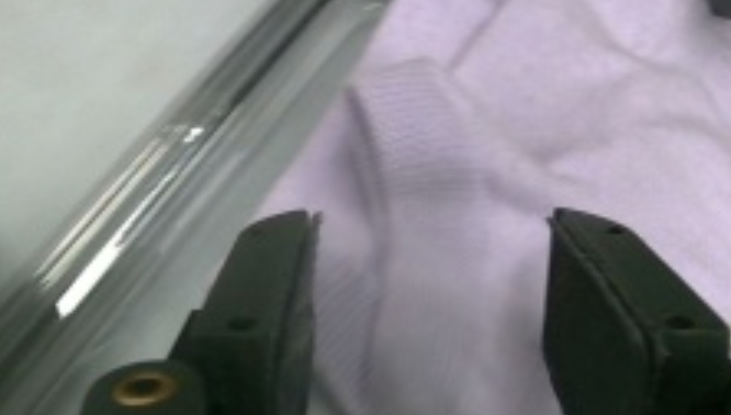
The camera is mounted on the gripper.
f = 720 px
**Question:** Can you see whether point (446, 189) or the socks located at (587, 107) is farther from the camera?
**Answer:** The socks located at (587, 107).

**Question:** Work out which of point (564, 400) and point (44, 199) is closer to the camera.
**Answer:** Point (564, 400).

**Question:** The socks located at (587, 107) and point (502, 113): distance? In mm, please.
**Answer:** 20 mm.

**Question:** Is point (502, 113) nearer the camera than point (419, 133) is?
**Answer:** No.

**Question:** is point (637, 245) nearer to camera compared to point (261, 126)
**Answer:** Yes.

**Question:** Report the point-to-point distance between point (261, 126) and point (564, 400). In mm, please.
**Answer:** 82 mm.

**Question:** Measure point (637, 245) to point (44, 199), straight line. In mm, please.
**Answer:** 100 mm.

